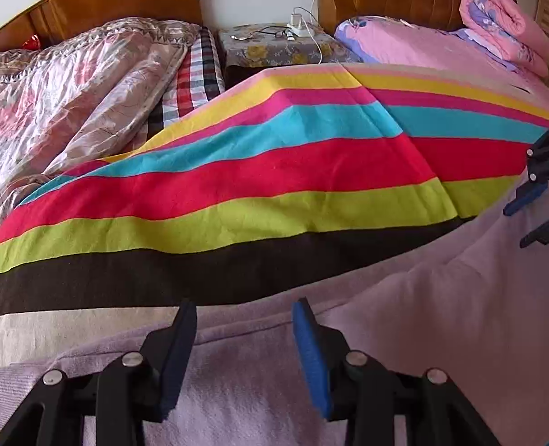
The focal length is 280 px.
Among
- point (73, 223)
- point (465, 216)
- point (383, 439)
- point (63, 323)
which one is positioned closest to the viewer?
point (383, 439)

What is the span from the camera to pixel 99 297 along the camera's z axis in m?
0.15

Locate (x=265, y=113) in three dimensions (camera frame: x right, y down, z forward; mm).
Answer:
(-9, -128, 311)

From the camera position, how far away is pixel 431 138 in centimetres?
27.9

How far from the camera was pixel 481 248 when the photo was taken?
176 millimetres

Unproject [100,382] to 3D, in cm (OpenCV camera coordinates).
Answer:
(-4.8, 4.5, 5.8)

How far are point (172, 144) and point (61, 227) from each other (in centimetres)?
18.1

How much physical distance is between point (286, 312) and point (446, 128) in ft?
1.01

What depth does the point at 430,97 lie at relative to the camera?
33.8 centimetres

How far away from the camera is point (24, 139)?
56.2 cm

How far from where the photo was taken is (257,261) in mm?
181

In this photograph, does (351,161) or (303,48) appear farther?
(303,48)

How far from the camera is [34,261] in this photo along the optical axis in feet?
0.54

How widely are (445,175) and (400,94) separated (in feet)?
0.51

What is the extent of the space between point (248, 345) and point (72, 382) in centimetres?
9.6

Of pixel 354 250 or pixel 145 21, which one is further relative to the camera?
pixel 145 21

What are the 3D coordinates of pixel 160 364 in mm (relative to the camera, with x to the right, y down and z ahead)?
(-34, 43, 73)

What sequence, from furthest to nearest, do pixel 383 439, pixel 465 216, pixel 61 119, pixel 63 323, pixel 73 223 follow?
pixel 61 119 > pixel 465 216 > pixel 73 223 > pixel 63 323 > pixel 383 439

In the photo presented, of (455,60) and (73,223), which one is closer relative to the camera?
(73,223)

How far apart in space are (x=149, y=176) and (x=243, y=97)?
0.17 metres

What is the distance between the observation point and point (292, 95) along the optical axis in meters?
0.31

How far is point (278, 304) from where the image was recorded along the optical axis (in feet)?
0.52

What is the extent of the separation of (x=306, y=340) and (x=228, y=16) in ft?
4.87
